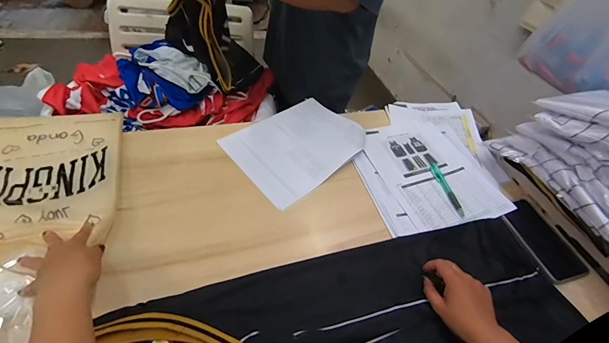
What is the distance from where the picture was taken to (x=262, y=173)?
642mm

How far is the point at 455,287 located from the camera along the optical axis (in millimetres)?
467

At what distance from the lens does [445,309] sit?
0.47m

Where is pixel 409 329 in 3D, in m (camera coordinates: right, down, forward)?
(0.155, 0.232, 0.467)

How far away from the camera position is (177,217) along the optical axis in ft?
1.82

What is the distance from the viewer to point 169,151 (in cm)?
64.3

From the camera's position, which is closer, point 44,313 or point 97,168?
point 44,313

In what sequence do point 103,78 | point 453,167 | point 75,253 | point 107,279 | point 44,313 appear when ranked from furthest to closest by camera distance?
point 103,78 → point 453,167 → point 107,279 → point 75,253 → point 44,313

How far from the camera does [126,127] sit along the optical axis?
84.3cm

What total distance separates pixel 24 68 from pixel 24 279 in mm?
2263

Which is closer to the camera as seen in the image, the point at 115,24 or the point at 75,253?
the point at 75,253

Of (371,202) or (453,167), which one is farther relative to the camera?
(453,167)

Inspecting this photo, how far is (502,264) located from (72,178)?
761mm

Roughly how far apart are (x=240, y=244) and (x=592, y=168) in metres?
0.62

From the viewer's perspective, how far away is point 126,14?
928 millimetres

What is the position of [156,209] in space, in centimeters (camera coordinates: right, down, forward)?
(-26.0, 6.7, 55.8)

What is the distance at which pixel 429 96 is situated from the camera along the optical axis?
209.7 centimetres

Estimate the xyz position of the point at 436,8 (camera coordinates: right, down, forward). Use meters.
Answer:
(0.738, -0.917, 1.784)

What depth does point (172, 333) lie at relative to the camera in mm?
430

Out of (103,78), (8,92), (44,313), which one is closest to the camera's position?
(44,313)

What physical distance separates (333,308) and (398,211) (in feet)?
0.75

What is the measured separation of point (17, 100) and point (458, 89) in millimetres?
2089

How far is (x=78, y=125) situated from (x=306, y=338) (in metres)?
0.60
